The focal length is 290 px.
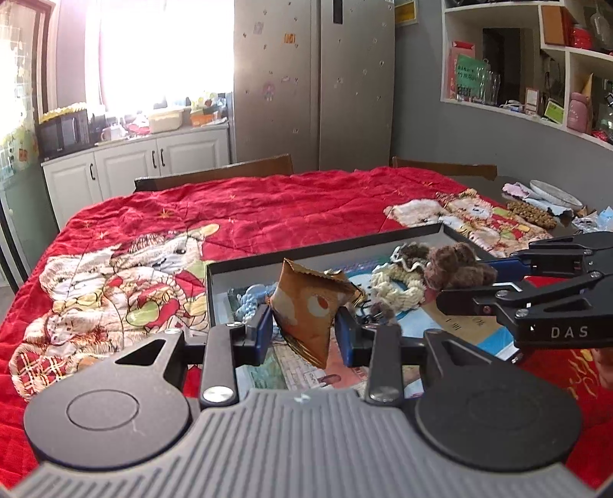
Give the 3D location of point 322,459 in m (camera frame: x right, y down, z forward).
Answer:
(0.003, 0.037, 0.038)

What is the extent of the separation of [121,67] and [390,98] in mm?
1954

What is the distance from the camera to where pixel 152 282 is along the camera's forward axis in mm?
310

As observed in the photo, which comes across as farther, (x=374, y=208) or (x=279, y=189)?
(x=279, y=189)

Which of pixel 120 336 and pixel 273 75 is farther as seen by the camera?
pixel 273 75

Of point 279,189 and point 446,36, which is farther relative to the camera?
point 446,36

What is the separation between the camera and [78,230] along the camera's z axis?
0.421m

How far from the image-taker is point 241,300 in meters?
0.252

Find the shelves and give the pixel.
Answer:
(536,111)

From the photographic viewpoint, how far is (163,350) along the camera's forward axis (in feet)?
0.259

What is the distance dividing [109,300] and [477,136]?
1.401m

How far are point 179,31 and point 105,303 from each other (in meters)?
2.184

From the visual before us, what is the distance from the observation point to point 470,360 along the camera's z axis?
0.073 m

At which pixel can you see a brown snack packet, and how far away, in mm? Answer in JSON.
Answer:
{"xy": [308, 308], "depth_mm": 141}

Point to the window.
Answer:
(165, 58)

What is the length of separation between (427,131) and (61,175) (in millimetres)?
2283

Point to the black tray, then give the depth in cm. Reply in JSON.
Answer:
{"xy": [326, 251], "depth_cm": 32.3}

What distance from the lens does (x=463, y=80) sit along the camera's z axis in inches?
40.85

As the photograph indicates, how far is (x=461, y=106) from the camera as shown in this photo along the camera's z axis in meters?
1.101

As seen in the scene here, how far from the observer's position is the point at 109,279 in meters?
0.309

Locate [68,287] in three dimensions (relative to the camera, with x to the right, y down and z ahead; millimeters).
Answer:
(-313, 59, 282)
